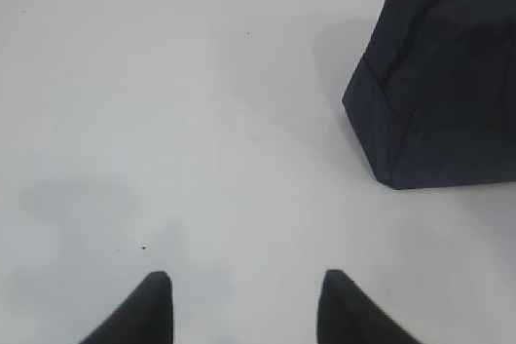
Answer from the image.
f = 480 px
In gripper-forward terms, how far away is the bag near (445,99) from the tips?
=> 302mm forward.
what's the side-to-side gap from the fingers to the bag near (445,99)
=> That's 170mm right.
